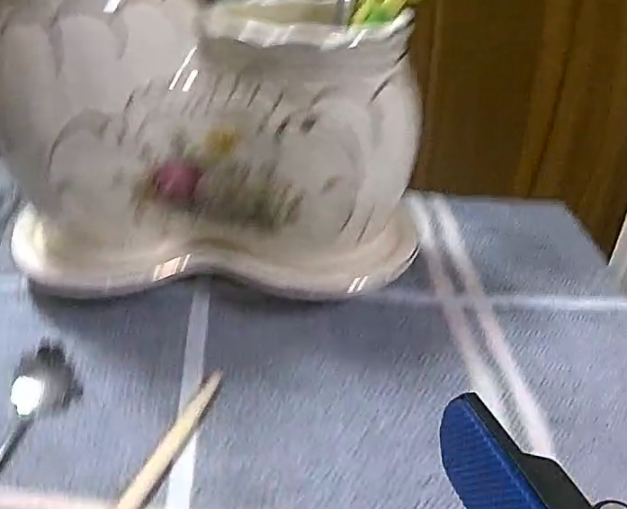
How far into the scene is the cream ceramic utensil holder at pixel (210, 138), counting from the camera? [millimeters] about 187 mm
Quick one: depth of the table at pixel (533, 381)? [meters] about 0.209 m
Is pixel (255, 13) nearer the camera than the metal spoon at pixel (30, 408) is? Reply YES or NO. NO
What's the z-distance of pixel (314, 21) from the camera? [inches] about 8.7 in
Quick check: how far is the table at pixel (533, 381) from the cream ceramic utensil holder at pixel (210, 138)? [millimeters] about 157 mm
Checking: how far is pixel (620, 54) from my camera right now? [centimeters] about 35.1 cm
